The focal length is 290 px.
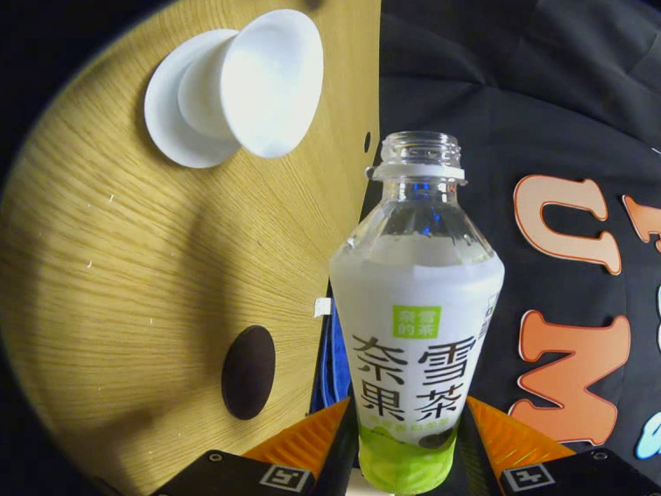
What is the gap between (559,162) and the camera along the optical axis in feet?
1.727

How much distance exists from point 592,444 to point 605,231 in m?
0.577

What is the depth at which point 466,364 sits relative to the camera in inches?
2.94

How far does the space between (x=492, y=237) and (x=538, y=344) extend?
0.260 metres

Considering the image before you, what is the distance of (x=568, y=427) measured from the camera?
27.5 centimetres

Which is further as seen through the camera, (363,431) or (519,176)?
(519,176)

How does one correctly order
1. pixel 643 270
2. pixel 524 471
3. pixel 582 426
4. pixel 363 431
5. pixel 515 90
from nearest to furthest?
pixel 524 471
pixel 363 431
pixel 582 426
pixel 643 270
pixel 515 90

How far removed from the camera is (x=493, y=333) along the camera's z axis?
0.415 metres

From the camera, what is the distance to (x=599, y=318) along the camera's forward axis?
35.4 centimetres

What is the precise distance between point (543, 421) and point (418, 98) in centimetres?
94.3

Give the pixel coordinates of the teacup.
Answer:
(263, 81)

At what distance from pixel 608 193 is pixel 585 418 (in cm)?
66.5

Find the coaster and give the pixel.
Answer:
[247,372]

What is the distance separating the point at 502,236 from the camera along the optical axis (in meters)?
0.488

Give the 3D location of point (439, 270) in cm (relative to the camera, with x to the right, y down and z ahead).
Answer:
(2.7, 0.6, 6.6)

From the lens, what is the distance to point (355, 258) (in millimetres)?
78

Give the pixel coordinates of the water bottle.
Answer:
[417,331]

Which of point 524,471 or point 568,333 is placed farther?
point 568,333

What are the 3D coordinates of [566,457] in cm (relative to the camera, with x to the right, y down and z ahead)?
(6.8, 7.5, 3.9)

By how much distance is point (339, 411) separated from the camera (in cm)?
11.3
